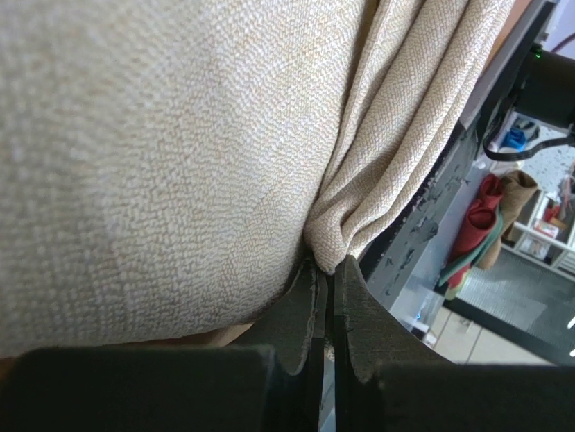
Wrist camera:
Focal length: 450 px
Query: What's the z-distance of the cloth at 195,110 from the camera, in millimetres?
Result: It's 71 mm away.
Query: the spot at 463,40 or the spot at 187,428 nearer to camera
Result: The spot at 187,428 is nearer.
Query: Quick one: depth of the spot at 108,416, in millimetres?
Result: Looks like 32 mm.
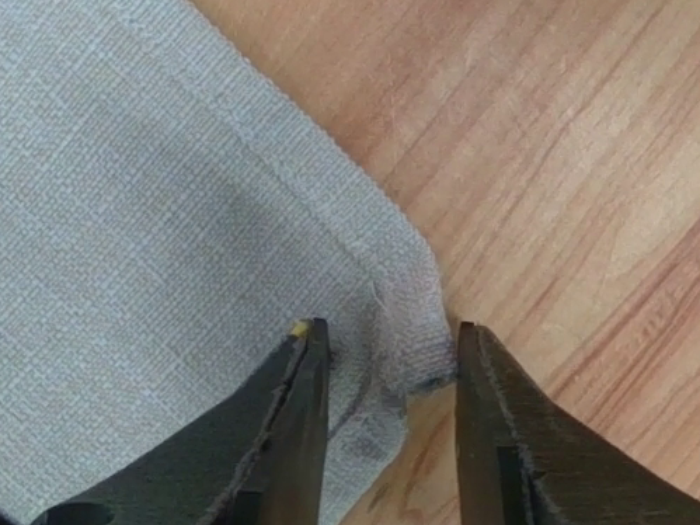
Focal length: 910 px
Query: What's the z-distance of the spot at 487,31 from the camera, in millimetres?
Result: It's 148 mm away.
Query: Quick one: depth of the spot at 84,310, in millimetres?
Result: Looks like 153 mm.
